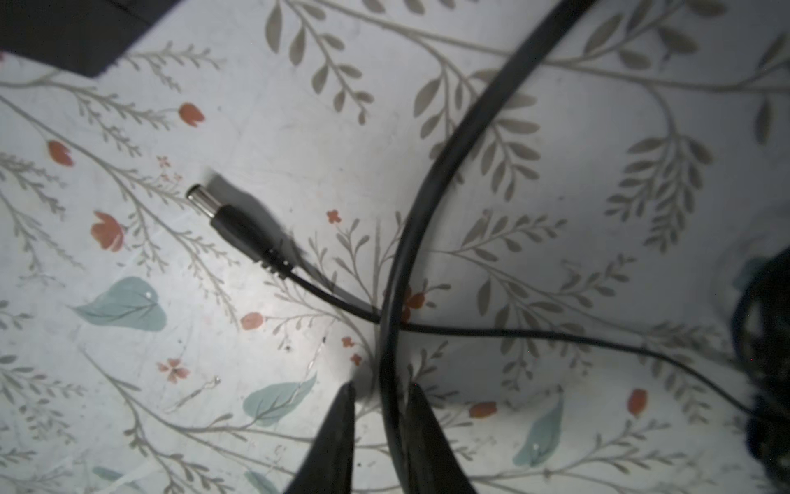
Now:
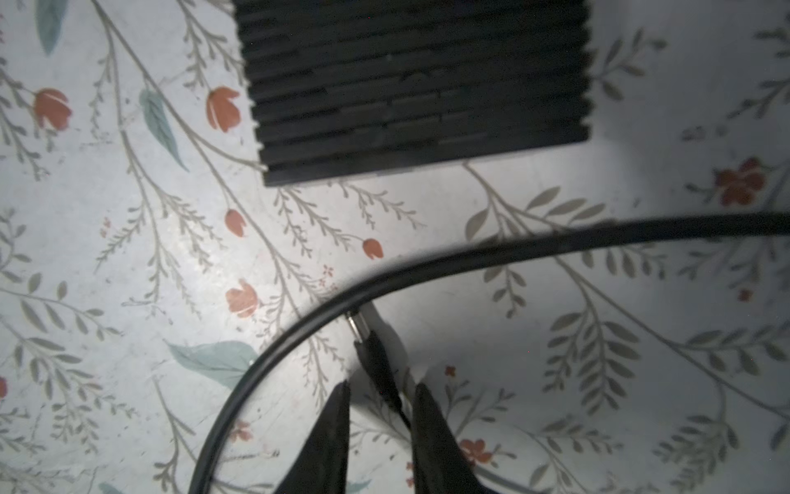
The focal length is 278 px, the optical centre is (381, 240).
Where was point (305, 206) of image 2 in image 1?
[108, 101]
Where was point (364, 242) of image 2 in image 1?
[180, 111]
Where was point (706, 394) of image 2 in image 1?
[635, 108]
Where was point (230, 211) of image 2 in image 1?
[50, 144]
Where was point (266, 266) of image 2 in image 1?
[108, 185]
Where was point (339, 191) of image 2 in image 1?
[128, 66]
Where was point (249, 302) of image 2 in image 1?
[114, 231]
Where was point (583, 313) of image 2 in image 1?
[441, 76]
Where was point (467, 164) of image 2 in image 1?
out of view
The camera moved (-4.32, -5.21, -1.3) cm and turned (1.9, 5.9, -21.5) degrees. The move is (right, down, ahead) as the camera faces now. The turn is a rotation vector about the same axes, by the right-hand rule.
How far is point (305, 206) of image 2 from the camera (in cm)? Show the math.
Same point in image 1: (108, 101)
Lens distortion: small, but non-square pixels can throw off triangulation
Depth: about 8.6 cm
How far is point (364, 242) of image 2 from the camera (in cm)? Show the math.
Same point in image 1: (180, 111)
Lens distortion: small
Without the rotation = (180, 111) rotated by (-1.9, -5.9, 21.5) degrees = (203, 40)
Parallax in y = 40 - 242 = -202 px
Pixels from centre = 40 - 240 = -200 px
Depth = (focal length * move down - pixels from centre * move ahead) / parallax = (278 * (-5.21) - (-200) * (-1.3)) / (-202) = (-1448.38 - 260) / (-202) = -1708.38 / (-202) = 8.5 cm
